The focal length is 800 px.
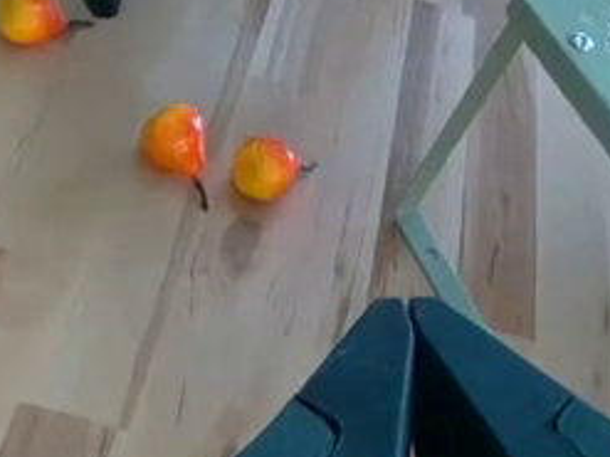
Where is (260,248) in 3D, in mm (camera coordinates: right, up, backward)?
(-21, -9, -387)

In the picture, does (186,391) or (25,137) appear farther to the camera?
(25,137)

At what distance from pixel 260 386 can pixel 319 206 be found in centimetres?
10.3

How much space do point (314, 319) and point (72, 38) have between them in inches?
7.95

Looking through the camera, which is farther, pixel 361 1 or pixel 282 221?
pixel 361 1

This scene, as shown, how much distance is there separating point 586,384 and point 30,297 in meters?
0.26

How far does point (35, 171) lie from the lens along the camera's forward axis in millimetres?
381

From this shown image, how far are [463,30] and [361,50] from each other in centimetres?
8.0

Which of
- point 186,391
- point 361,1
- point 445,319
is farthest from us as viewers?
point 361,1

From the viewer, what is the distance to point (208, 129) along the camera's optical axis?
0.42m

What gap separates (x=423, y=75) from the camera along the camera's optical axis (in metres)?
0.48

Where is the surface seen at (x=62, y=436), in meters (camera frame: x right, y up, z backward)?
(-0.094, -0.080, -0.320)

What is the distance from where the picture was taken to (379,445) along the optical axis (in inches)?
2.59

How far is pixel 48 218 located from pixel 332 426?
0.32 m

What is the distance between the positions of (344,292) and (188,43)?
6.74 inches

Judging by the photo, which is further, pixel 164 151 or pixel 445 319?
pixel 164 151

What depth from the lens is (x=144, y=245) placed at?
1.224ft

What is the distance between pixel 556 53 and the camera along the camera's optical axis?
11.23 inches

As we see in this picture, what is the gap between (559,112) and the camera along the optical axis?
1.615 ft

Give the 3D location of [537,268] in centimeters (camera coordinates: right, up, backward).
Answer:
(12.4, -2.1, -42.1)

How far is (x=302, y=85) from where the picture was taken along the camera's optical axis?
45.2cm

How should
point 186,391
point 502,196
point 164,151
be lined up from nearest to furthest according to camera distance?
point 186,391, point 164,151, point 502,196

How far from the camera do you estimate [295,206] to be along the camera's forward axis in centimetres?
40.6
